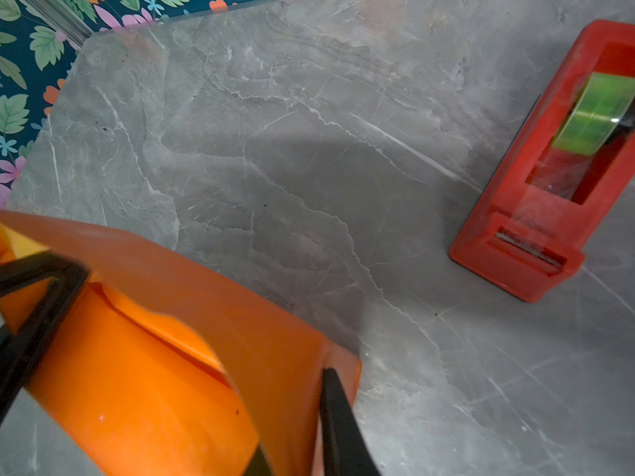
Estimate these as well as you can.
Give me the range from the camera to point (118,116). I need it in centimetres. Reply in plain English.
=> I'd say 39.8 cm.
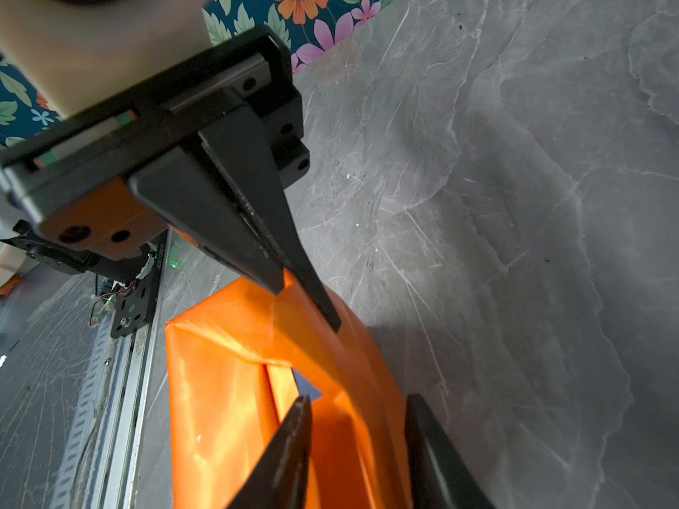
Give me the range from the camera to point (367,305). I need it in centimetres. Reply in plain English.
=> I'd say 26.1 cm.
